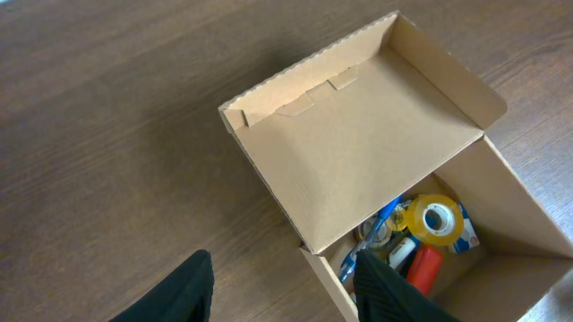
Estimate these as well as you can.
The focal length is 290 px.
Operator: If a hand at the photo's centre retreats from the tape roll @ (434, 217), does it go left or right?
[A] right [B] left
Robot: B
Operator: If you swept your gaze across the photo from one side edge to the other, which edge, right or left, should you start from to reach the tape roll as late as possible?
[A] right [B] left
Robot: B
